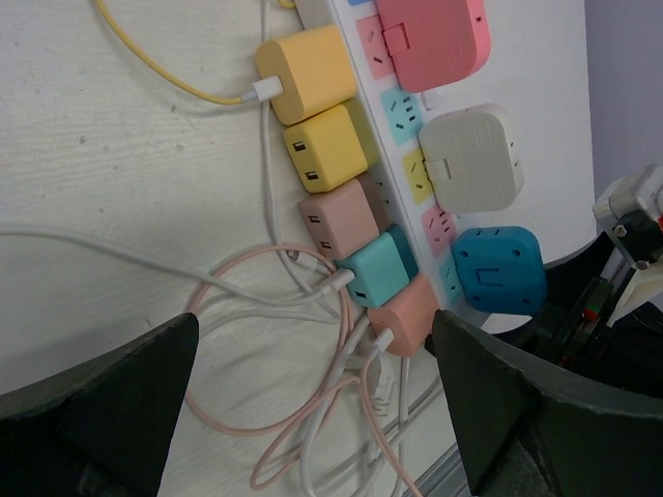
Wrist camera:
(1) For alignment with the socket at (399, 104), what lateral step should the arm take?
Solution: 48 millimetres right.
(2) What is the forward (approach-axis) distance from the jaw tips to the socket at (399, 104)?
Solution: 159 millimetres.
